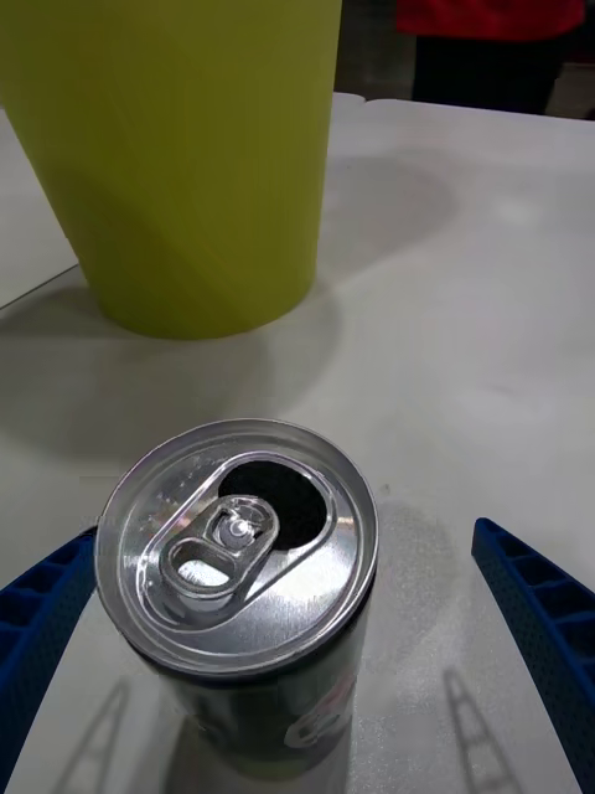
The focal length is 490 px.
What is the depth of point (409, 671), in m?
0.165
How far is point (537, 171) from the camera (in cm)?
48.0
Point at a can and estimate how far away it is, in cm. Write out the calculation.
Pixel: (254, 577)
Edge pixels: (96, 570), (365, 615)
Size in pixels = √((365 − 96)² + (615 − 570)²) = 273 px
Real size ≈ 4.7 cm
Distance = focal length × real size / size in pixels = 490 × 4.7 / 273 = 8.4 cm
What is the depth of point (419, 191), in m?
0.456
